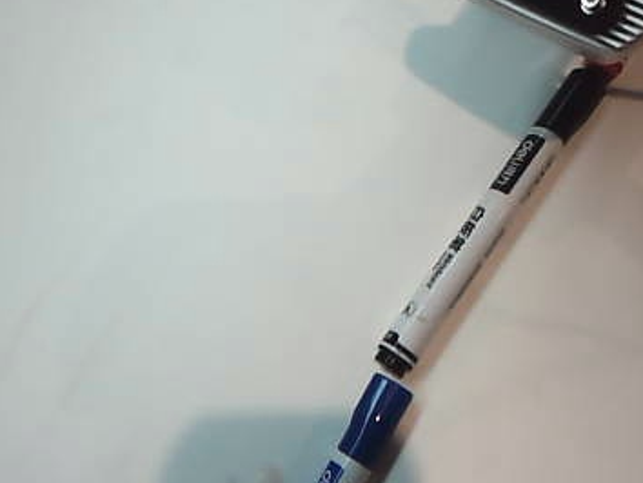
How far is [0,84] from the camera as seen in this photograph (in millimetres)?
381

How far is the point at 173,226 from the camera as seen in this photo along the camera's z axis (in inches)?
13.76

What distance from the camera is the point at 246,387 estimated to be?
12.81 inches

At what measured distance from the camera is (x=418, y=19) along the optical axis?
1.193 feet

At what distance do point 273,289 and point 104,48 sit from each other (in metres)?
0.143

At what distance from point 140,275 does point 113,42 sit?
0.114 meters

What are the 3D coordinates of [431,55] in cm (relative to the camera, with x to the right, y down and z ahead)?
(4.8, -8.2, 35.8)

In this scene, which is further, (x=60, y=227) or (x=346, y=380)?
(x=60, y=227)

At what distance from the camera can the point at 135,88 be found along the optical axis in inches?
14.62

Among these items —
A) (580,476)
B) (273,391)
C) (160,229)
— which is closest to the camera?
(580,476)

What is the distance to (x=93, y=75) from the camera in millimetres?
376

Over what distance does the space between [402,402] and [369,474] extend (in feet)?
0.093

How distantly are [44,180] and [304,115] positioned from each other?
118 mm

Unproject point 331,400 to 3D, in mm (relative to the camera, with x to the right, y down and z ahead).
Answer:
(4, 61, 320)

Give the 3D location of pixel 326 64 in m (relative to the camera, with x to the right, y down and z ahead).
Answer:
(0.002, -0.079, 0.363)

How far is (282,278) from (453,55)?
12.3 centimetres

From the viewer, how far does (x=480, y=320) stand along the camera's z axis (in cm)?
32.1

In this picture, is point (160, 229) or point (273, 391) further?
point (160, 229)

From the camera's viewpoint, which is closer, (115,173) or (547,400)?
(547,400)

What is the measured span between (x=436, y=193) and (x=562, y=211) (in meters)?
0.050

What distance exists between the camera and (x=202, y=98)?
1.200ft

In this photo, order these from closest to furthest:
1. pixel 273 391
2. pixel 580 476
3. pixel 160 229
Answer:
pixel 580 476
pixel 273 391
pixel 160 229

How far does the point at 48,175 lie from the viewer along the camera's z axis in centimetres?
36.4
